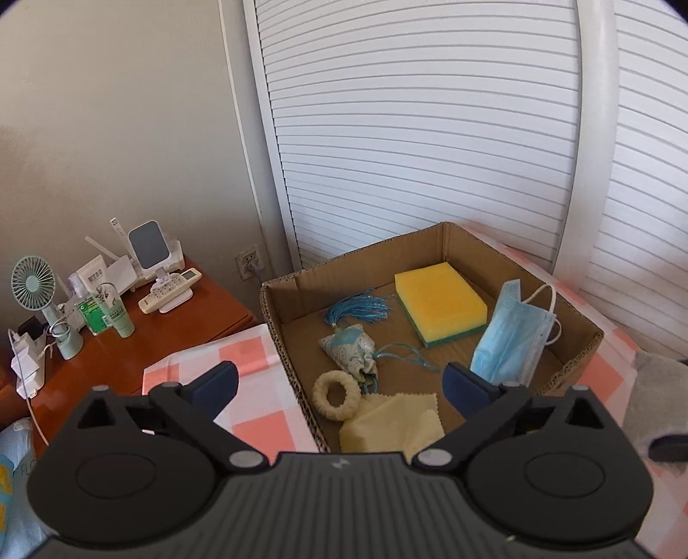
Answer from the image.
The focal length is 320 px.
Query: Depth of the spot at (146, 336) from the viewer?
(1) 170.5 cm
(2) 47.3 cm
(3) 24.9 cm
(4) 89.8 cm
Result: 2
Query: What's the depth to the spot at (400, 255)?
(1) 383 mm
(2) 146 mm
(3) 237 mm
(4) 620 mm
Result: 1
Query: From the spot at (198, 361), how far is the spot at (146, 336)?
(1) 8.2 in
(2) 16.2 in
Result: 1
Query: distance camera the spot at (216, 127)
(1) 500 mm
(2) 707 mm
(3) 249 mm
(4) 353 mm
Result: 2
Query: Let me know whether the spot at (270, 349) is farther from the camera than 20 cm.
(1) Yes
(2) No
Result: 1
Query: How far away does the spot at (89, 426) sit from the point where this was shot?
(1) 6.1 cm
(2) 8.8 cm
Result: 1
